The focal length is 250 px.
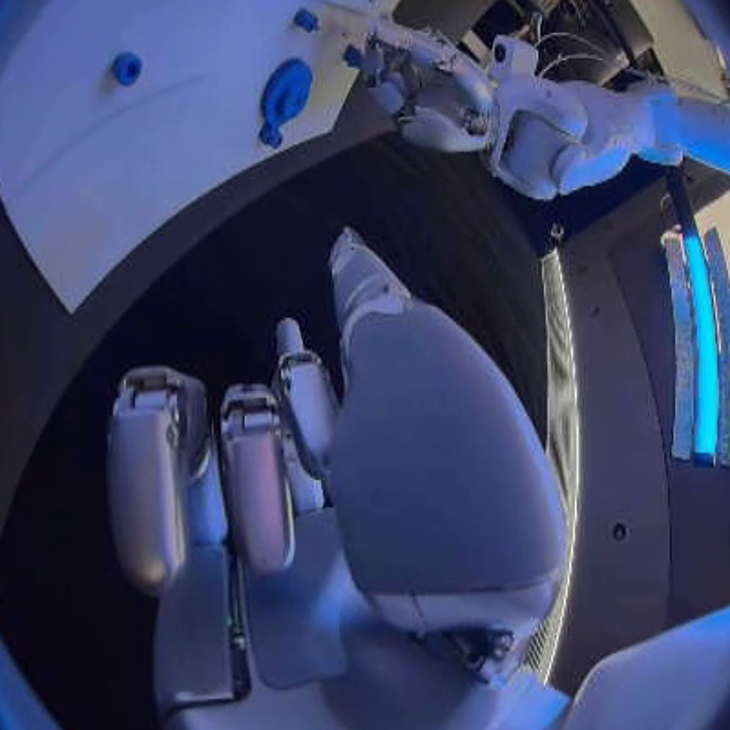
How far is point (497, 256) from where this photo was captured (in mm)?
1471

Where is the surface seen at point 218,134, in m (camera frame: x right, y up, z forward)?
(-0.131, 0.166, 0.159)

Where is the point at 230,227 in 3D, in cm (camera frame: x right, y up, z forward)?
(-19.2, 15.8, 29.9)

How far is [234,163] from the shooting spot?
20.9cm

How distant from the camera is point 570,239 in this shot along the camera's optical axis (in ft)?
6.369

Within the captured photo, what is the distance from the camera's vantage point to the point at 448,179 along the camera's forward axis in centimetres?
133.6

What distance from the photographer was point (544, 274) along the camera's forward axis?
6.797ft

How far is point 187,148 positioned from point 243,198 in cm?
17.0

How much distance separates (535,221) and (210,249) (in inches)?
117.75

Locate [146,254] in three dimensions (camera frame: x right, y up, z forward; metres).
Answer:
(-0.225, 0.091, 0.183)

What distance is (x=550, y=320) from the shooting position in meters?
1.789

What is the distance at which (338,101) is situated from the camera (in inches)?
10.91

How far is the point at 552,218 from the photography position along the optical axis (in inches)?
79.33

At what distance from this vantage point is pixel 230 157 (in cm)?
19.7

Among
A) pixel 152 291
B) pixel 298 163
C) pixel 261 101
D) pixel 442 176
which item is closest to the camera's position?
pixel 261 101

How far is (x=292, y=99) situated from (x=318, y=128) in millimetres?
139

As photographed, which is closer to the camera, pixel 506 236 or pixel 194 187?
pixel 194 187

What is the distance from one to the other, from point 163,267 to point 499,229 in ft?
6.708

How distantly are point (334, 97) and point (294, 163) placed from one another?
0.113 metres

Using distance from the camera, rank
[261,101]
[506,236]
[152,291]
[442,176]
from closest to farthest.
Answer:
[261,101], [152,291], [442,176], [506,236]

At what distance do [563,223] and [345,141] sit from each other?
2.769 meters

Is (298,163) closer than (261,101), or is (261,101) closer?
(261,101)
